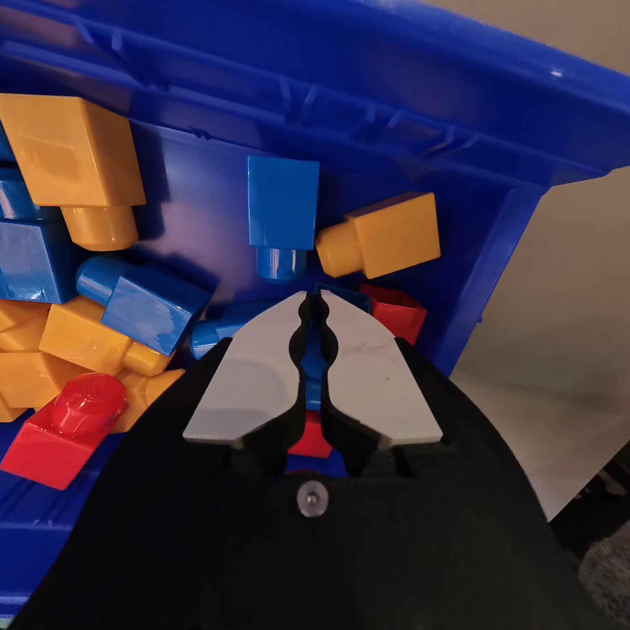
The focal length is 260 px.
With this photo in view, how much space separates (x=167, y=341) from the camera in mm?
142

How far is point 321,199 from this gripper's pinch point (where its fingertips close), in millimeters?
54

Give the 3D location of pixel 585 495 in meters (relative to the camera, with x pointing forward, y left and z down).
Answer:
(0.920, -0.943, 0.630)

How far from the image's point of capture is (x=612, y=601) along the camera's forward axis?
0.502 m

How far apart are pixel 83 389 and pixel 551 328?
30.2 cm

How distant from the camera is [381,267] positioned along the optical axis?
0.133 m

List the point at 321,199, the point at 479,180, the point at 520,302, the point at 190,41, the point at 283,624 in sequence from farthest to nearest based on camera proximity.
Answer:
1. the point at 520,302
2. the point at 321,199
3. the point at 479,180
4. the point at 190,41
5. the point at 283,624

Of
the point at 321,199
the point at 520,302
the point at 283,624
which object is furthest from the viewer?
the point at 520,302

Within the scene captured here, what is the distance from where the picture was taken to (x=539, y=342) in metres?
0.202

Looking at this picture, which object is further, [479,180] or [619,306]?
[619,306]

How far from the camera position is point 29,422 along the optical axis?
0.412 feet

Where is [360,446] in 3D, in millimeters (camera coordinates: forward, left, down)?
(67, -12, 34)

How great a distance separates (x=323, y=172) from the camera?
0.138m

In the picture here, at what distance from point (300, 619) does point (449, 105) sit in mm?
102

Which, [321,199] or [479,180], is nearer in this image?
[479,180]

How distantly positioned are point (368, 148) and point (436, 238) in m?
0.055

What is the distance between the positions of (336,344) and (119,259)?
127 mm

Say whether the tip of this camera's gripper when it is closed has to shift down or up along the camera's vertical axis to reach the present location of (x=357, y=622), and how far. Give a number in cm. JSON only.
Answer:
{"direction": "down", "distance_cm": 5.3}

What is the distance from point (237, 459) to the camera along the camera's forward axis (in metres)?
0.058

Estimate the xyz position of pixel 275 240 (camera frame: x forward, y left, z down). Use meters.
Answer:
(0.119, 0.018, -0.034)

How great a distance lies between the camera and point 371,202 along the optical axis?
14.5 cm

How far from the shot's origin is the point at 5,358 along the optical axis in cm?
14.3

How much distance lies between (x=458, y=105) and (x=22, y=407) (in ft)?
0.831

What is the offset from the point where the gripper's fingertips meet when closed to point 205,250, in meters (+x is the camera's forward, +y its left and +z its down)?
(0.014, 0.065, -0.028)

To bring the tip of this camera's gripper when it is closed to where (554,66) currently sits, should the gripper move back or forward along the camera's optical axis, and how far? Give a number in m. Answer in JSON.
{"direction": "back", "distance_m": 0.094}

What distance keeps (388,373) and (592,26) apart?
0.195 meters
